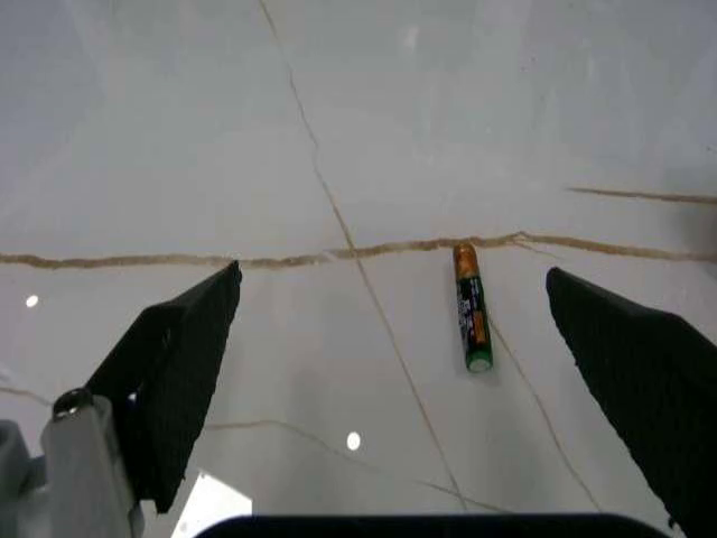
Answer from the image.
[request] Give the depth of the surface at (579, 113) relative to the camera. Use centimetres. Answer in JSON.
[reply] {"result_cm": 21.5}
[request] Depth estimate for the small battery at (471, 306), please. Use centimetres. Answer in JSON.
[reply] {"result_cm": 14.9}
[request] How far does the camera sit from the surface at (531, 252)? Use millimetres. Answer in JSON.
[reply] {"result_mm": 169}
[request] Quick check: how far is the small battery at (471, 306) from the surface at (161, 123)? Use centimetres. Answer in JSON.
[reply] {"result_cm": 22.3}
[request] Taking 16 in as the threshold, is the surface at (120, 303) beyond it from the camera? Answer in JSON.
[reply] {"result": false}
